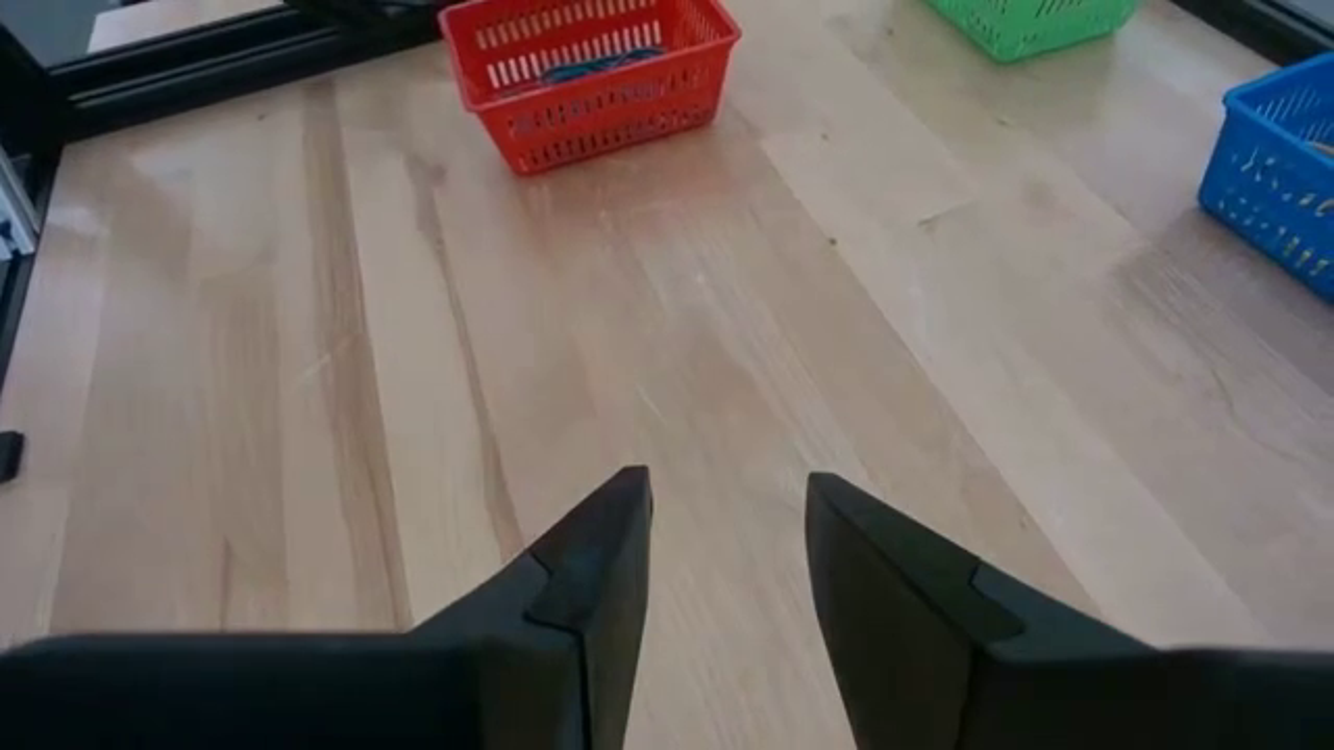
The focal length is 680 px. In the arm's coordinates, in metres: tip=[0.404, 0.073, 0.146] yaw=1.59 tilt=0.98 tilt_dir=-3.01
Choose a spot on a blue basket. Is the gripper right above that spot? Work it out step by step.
Blue basket: pixel (1266, 190)
Going straight down, the gripper lands at: (771, 681)
Error right in the picture: about 0.235 m
Error up in the picture: about 0.193 m
Picture right, in the arm's axes = (cos(yaw), sin(yaw)) = (cos(1.59), sin(1.59)) = (-0.019, 1.000)
Picture up, in the arm's axes = (-sin(yaw), cos(yaw)) = (-1.000, -0.019)
Move = error right * picture right + error up * picture up = 0.235 * (-0.019, 1.000) + 0.193 * (-1.000, -0.019) = (-0.197, 0.231) m
Target = tip + move = (0.404, 0.073) + (-0.197, 0.231) = (0.207, 0.304) m
Length of the move = sqrt((-0.197)^2 + 0.231^2) = 0.304 m
Lined up (within 0.02 m)? 0.304 >= 0.02, so no
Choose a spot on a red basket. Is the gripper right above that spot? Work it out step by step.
Red basket: pixel (557, 123)
Going straight down, the gripper lands at: (771, 681)
Error right in the picture: about -0.091 m
Error up in the picture: about 0.273 m
Picture right, in the arm's axes = (cos(yaw), sin(yaw)) = (cos(1.59), sin(1.59)) = (-0.019, 1.000)
Picture up, in the arm's axes = (-sin(yaw), cos(yaw)) = (-1.000, -0.019)
Move = error right * picture right + error up * picture up = -0.091 * (-0.019, 1.000) + 0.273 * (-1.000, -0.019) = (-0.271, -0.096) m
Target = tip + move = (0.404, 0.073) + (-0.271, -0.096) = (0.133, -0.023) m
Length of the move = sqrt((-0.271)^2 + (-0.096)^2) = 0.288 m
Lined up (within 0.02 m)? 0.288 >= 0.02, so no
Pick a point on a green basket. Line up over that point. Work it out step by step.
Green basket: pixel (1016, 30)
Going straight down, the gripper lands at: (771, 681)
Error right in the picture: about 0.172 m
Error up in the picture: about 0.347 m
Picture right, in the arm's axes = (cos(yaw), sin(yaw)) = (cos(1.59), sin(1.59)) = (-0.019, 1.000)
Picture up, in the arm's axes = (-sin(yaw), cos(yaw)) = (-1.000, -0.019)
Move = error right * picture right + error up * picture up = 0.172 * (-0.019, 1.000) + 0.347 * (-1.000, -0.019) = (-0.350, 0.165) m
Target = tip + move = (0.404, 0.073) + (-0.350, 0.165) = (0.054, 0.238) m
Length of the move = sqrt((-0.350)^2 + 0.165^2) = 0.387 m
Lined up before moving (within 0.02 m)? 0.387 >= 0.02, so no
